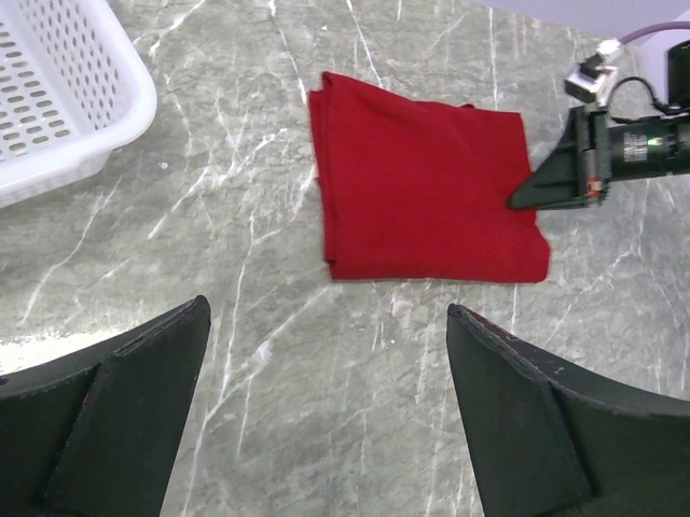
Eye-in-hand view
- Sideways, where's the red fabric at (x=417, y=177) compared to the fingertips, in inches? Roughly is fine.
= 3 to the right
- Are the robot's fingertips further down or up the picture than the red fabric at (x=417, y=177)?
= down
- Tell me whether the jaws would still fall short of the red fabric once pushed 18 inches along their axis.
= no
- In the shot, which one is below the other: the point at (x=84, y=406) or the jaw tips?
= the point at (x=84, y=406)
